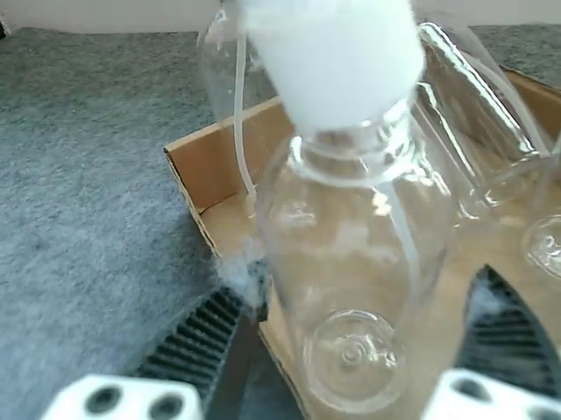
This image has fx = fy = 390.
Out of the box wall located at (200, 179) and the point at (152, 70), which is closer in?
The nearer one is the box wall located at (200, 179).

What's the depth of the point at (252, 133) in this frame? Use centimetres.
Roughly 18.5 centimeters.

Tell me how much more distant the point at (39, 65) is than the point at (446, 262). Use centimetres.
I'd say 20.2 centimeters.

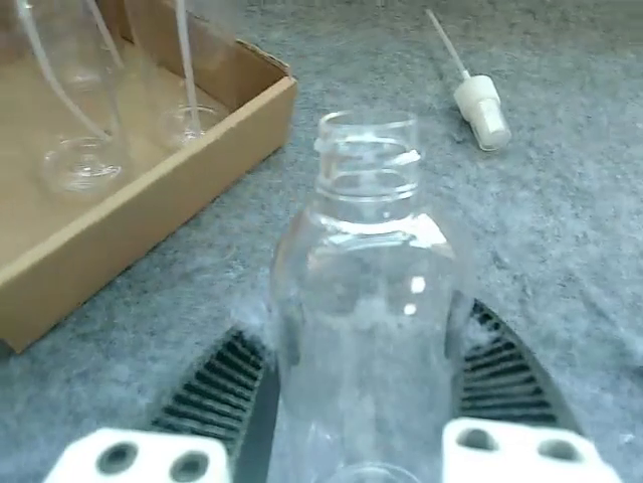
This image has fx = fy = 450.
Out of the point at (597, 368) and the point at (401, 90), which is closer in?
The nearer one is the point at (597, 368).

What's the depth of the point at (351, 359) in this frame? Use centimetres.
Roughly 11.0 centimeters.

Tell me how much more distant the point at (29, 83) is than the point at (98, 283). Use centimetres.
I'd say 6.5 centimeters.

